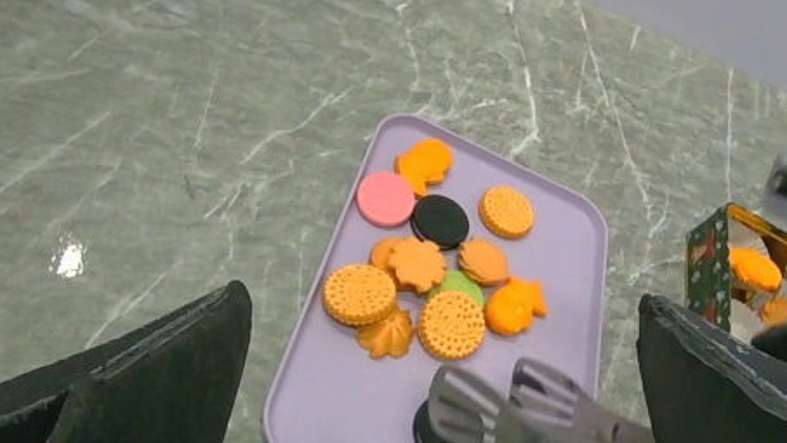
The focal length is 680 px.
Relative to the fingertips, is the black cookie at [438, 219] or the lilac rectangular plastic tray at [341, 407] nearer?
The lilac rectangular plastic tray
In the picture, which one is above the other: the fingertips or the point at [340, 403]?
The fingertips
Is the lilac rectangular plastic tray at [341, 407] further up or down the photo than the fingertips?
Down
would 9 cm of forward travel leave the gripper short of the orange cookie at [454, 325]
Yes
